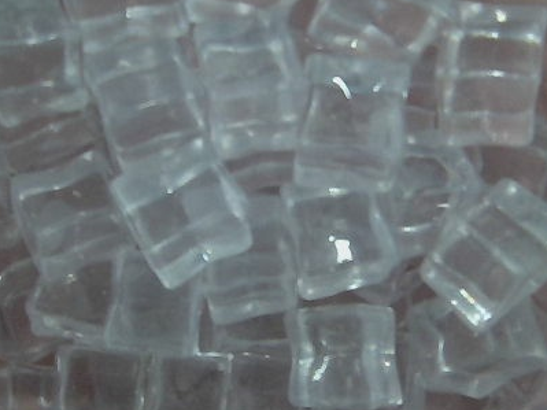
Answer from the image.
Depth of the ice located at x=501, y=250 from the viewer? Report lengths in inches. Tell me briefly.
From the lens, the ice located at x=501, y=250 is about 5.4 in away.
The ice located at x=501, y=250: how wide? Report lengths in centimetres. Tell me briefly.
To fit around the ice located at x=501, y=250, the fingers should spread 3.0 cm.
